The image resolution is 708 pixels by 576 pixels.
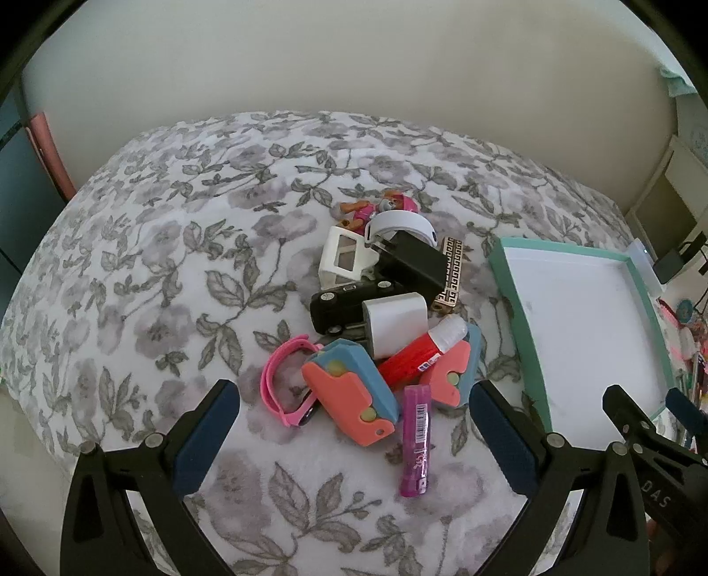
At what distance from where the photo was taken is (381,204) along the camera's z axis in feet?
0.83

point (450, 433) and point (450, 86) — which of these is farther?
point (450, 86)

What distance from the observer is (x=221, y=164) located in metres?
0.34

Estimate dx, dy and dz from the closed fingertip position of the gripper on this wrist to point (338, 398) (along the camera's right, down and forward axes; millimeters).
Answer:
(-8, 23, 28)

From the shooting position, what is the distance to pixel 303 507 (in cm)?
14.9

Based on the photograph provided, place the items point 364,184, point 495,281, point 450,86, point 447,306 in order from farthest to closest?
point 450,86, point 364,184, point 495,281, point 447,306

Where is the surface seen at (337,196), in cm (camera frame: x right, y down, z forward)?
(-1.8, -12.6, 29.8)

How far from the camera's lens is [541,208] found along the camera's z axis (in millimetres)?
304

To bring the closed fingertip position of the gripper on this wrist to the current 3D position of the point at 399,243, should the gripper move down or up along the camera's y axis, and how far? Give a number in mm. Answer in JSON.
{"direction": "up", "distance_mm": 83}

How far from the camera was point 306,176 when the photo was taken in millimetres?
315

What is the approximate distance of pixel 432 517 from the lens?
0.14m

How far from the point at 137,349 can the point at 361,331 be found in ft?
0.70

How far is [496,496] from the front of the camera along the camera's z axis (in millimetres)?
150

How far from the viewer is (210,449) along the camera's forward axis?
2.96 inches

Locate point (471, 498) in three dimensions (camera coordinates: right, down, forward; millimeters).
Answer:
(89, 145, 151)

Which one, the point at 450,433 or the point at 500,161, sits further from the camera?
the point at 500,161

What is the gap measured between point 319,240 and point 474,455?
23.7 centimetres

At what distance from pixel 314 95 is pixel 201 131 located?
246 millimetres

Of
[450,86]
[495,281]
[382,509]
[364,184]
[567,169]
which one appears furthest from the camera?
[567,169]

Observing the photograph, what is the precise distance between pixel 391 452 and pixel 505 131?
581 mm

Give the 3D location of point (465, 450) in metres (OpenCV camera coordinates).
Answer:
(0.085, 0.110, 0.171)

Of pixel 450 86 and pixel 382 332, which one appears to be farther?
pixel 450 86

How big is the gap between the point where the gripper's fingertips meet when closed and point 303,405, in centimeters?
6.0

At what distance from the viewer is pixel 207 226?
271mm

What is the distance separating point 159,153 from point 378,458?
619 mm

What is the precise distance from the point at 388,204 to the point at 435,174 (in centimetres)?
13.1

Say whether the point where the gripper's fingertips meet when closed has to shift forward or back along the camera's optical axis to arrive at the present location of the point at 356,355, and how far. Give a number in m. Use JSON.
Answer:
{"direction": "forward", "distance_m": 0.028}
